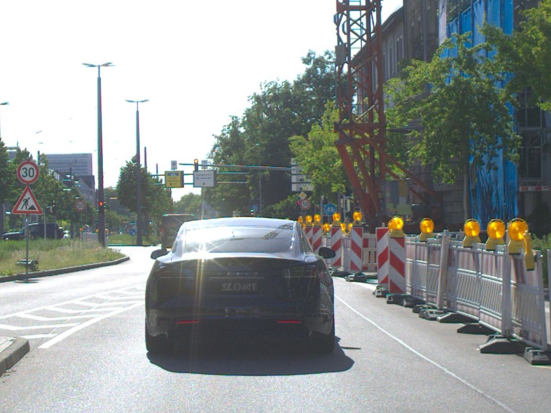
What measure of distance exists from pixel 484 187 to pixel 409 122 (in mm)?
7021

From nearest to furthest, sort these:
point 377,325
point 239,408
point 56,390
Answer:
point 239,408
point 56,390
point 377,325

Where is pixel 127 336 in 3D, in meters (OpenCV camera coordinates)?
(-1.76, 1.54, 18.96)

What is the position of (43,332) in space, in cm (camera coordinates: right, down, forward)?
(-284, 154, 1940)

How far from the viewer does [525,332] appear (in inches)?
675

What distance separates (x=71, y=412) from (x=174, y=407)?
2.65 feet

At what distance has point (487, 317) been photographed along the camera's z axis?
2104cm

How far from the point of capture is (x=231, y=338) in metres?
15.8

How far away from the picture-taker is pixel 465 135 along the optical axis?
142 ft

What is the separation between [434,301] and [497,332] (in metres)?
6.08

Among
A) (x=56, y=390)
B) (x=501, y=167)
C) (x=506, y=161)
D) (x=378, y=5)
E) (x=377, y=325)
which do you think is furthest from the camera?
(x=501, y=167)

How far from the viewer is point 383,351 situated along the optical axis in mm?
16884

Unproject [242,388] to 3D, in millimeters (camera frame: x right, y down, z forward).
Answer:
(-283, 1522, 13392)

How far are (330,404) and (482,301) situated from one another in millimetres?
9037

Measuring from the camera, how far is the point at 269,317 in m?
15.4

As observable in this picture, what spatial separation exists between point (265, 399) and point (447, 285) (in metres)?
11.3

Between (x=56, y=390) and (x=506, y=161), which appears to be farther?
(x=506, y=161)

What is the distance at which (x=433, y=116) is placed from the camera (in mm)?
49123

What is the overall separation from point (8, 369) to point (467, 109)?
98.4 feet

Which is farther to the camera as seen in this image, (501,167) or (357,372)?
(501,167)

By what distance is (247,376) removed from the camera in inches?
568

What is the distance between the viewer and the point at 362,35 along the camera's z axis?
4739 centimetres

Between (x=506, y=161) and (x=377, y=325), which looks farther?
(x=506, y=161)
